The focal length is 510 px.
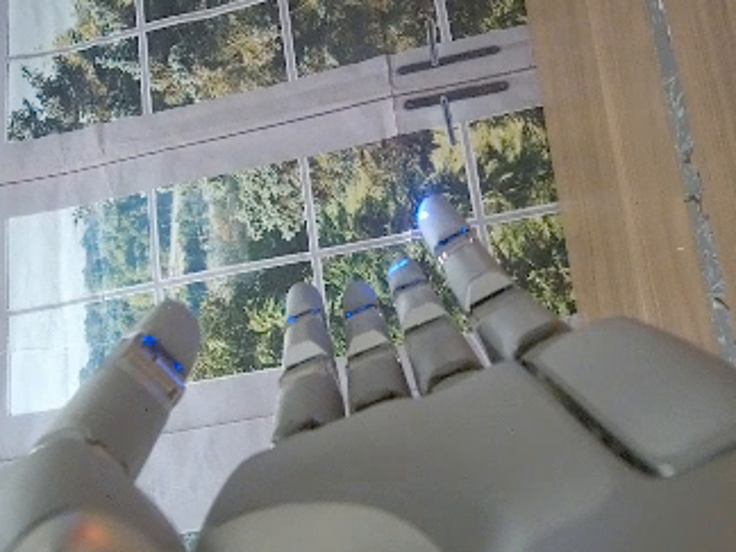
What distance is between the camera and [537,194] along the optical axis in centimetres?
58.6

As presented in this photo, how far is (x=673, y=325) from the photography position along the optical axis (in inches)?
14.02

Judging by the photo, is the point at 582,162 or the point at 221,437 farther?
the point at 221,437

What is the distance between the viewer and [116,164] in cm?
64.7

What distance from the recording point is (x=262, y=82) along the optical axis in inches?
25.49

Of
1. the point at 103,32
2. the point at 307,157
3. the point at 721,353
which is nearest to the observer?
the point at 721,353

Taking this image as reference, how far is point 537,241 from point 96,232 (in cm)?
53.4

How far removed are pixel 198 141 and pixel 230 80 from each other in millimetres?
84

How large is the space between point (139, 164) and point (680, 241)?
1.946 ft

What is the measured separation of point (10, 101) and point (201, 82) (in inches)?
10.63

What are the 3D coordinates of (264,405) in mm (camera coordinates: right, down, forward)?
(-117, 134, 569)

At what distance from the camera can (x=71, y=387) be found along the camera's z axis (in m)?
0.595

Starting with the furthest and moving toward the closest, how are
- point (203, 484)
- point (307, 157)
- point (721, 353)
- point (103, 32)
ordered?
point (103, 32) → point (307, 157) → point (203, 484) → point (721, 353)

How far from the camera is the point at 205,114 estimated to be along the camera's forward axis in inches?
25.52

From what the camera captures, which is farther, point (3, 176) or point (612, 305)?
point (3, 176)

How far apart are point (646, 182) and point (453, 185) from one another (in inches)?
9.81

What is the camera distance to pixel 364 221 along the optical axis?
0.601 m

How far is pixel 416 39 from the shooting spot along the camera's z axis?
2.077 feet

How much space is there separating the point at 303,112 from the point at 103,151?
0.871 ft

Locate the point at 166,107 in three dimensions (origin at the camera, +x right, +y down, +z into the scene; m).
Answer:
(-0.261, -0.199, 0.656)

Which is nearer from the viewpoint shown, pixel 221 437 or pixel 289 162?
pixel 221 437

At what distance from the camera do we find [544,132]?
0.596 metres

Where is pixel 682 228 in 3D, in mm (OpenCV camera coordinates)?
(202, -28, 332)
